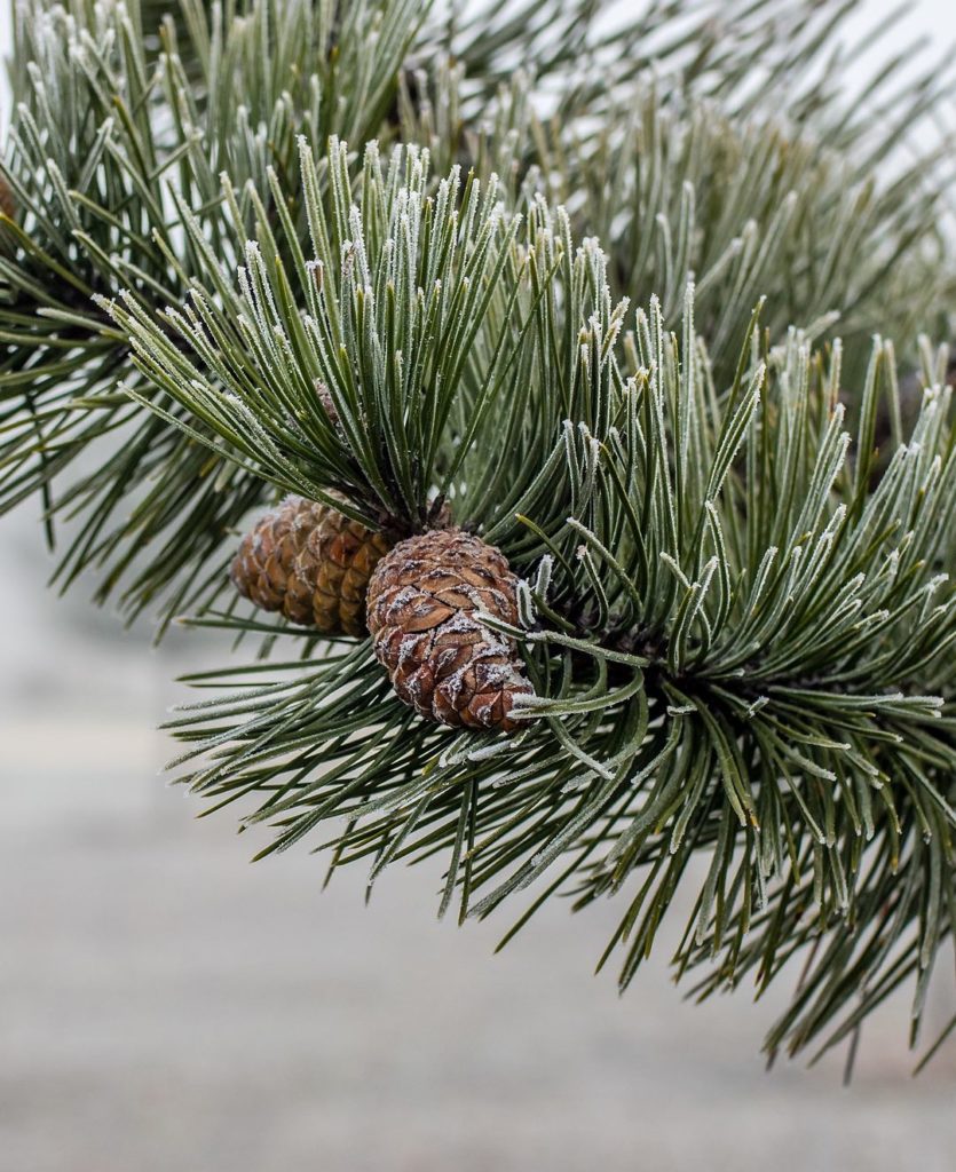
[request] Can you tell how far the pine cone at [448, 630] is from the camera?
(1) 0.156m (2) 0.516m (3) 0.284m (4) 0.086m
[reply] (2) 0.516m
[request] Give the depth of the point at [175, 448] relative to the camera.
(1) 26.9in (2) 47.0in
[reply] (1) 26.9in
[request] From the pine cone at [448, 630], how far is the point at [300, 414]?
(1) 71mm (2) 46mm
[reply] (1) 71mm
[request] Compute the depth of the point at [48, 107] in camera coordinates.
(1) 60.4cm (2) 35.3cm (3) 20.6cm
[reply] (1) 60.4cm
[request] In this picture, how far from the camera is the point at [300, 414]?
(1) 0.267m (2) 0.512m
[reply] (2) 0.512m
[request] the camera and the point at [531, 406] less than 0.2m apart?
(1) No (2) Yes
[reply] (1) No
